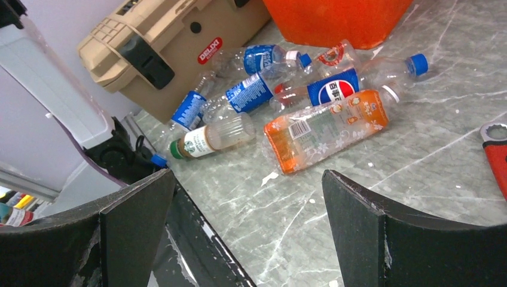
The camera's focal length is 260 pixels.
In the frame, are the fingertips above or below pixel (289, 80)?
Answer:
Below.
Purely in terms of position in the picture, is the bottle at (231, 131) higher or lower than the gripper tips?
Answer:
Higher.
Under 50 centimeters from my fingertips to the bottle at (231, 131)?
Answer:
Yep.
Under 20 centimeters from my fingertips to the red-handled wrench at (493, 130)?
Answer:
Nope.
